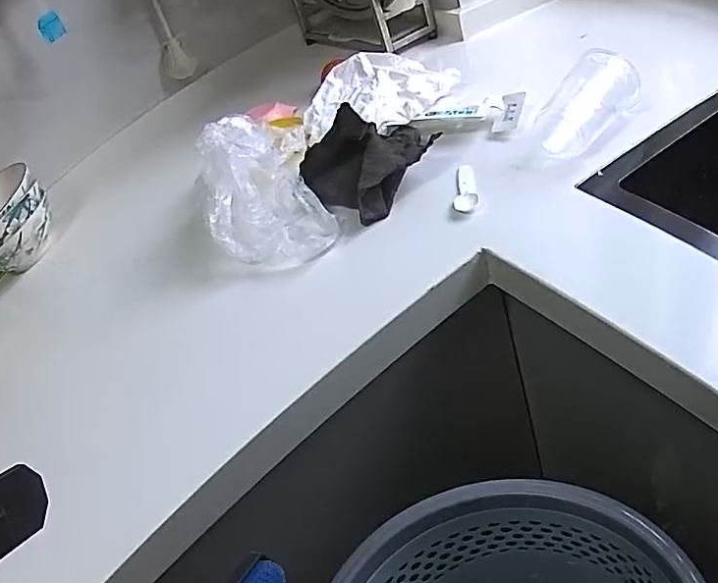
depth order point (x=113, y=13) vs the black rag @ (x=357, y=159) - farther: Point (x=113, y=13).
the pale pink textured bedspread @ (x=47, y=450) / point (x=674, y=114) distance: Not in this picture.
